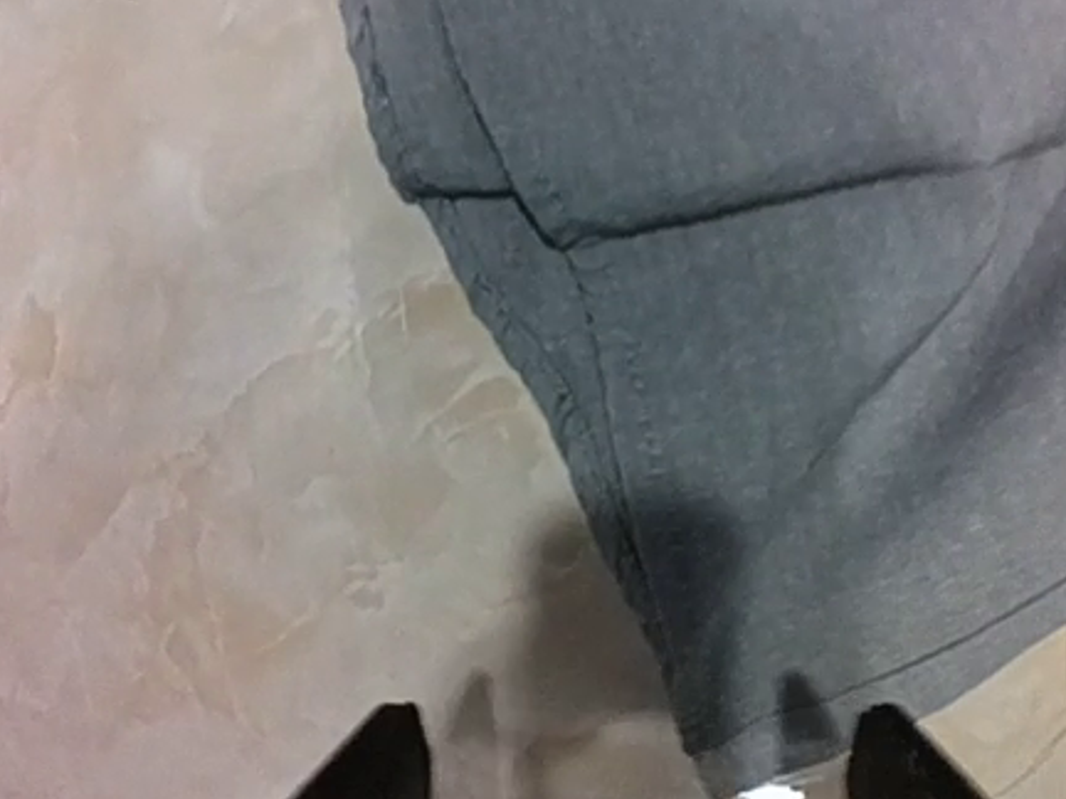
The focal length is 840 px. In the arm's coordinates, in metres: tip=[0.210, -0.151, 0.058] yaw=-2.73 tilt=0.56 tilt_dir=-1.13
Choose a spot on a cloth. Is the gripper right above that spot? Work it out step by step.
Cloth: at (901, 131)
Where the gripper would land: (643, 640)
Gap right in the image ≈ 0.050 m
Gap up in the image ≈ 0.098 m
Image right, in the arm's axes = (cos(yaw), sin(yaw)) = (cos(-2.73), sin(-2.73)) = (-0.916, -0.400)
Image up, in the arm's axes = (-sin(yaw), cos(yaw)) = (0.400, -0.916)
Move = gap right × image right + gap up × image up = 0.050 × (-0.916, -0.400) + 0.098 × (0.400, -0.916) = (-0.007, -0.110) m
Goal = tip + move = (0.210, -0.151) + (-0.007, -0.110) = (0.203, -0.261) m
Length of the move = √((-0.007)² + (-0.110)²) = 0.110 m
Lined up (within 0.02 m)? 0.110 ≥ 0.02, so no
